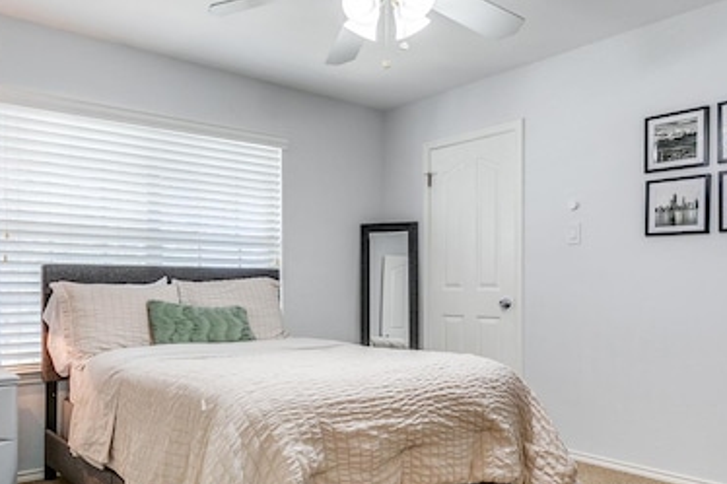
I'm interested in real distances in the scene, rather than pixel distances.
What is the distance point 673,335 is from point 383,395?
82.7 inches

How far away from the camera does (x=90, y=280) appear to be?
3398 millimetres

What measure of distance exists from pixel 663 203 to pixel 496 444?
6.19ft

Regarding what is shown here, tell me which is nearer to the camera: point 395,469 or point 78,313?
point 395,469

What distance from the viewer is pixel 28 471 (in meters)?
3.15

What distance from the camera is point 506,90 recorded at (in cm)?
438

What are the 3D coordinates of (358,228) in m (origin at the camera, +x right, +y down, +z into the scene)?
(-0.05, -0.09, 4.97)

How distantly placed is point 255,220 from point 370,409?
2.52m

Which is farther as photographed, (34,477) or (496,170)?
(496,170)

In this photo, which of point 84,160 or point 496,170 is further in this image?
point 496,170

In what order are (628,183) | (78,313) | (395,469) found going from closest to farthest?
(395,469) → (78,313) → (628,183)

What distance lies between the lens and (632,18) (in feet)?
11.8

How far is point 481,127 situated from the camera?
4505mm

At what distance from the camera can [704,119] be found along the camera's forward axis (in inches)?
135

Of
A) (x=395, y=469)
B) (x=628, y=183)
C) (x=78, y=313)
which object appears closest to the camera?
(x=395, y=469)

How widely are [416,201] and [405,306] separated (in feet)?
2.69

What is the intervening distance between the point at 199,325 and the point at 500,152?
2.35 metres

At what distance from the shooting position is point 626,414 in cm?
362

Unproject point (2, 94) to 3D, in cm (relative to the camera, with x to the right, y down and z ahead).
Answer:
(-190, -77, 322)

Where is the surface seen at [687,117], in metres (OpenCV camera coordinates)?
(1.68, -0.63, 3.50)

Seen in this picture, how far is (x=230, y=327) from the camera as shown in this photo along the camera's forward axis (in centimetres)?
341

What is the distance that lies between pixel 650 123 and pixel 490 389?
2023 millimetres

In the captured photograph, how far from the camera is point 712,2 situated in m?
3.44
